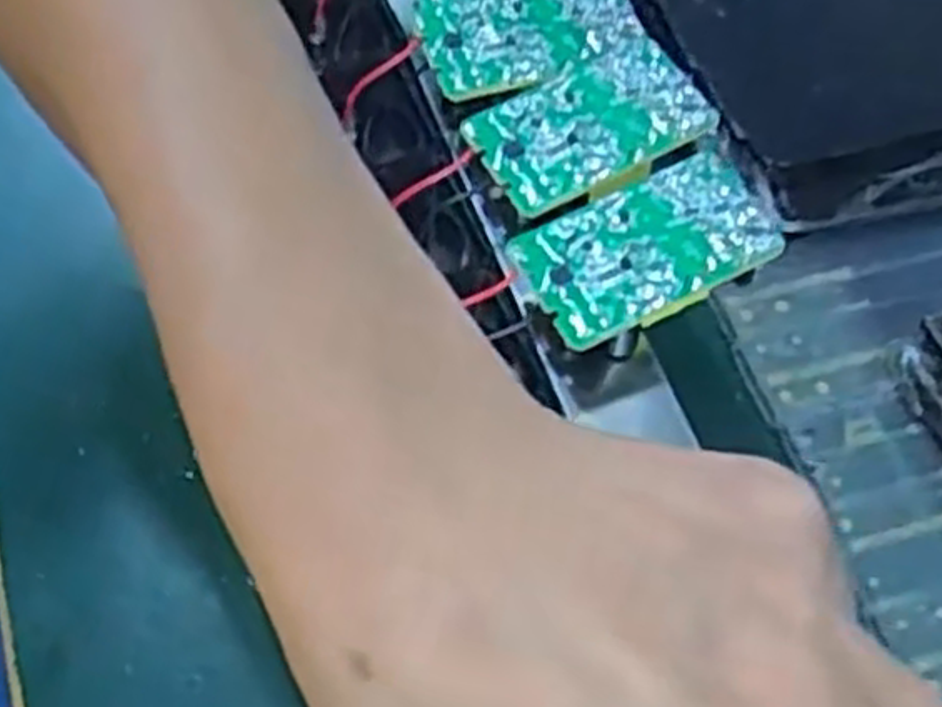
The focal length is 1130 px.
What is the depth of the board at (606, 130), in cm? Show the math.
Edges: (489, 175), (689, 78)
Actual span ≈ 6.2 cm
Span in pixels = √((689 − 489)² + (175 − 78)²) = 222 px
Depth = focal length × actual span ÷ span in pixels = 1130 × 6.2 ÷ 222 = 31.6 cm
